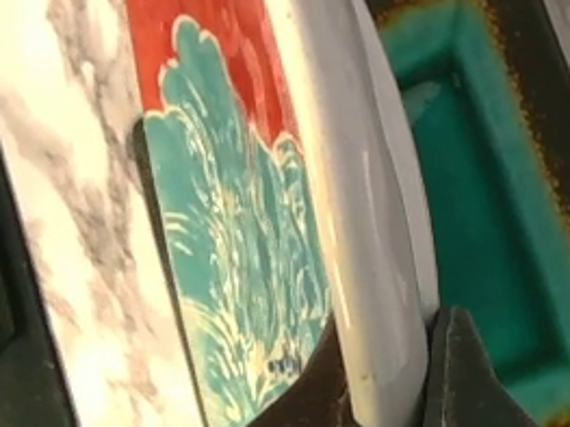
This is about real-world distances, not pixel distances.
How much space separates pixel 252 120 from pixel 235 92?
0.051ft

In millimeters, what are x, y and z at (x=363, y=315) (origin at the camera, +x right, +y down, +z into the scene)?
(9, 11, 95)

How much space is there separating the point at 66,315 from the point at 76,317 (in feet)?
0.034

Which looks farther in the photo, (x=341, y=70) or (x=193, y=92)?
(x=193, y=92)

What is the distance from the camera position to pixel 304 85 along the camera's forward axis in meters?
0.092

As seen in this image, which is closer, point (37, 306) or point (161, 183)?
point (161, 183)

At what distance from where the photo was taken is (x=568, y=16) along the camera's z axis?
0.955 ft

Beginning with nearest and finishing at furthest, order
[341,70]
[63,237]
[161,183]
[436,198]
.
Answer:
[341,70], [161,183], [436,198], [63,237]

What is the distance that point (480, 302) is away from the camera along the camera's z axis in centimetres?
30.4

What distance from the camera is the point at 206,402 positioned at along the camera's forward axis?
287mm

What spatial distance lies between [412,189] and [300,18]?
2.8 centimetres

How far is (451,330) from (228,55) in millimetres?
117

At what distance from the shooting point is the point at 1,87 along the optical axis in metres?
0.532

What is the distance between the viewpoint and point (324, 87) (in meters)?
0.092

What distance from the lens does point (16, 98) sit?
52.2cm

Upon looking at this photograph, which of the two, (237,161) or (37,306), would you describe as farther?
(37,306)

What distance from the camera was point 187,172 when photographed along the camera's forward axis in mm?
277

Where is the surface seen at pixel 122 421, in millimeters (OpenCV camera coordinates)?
(-81, 107, 459)

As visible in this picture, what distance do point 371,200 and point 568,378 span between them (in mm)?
210

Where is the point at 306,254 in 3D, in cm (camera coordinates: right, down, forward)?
(0.5, 0.9, 18.9)

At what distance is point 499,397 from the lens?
9.8 cm

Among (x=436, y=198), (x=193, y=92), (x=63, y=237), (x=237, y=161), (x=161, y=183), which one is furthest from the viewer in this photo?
(x=63, y=237)
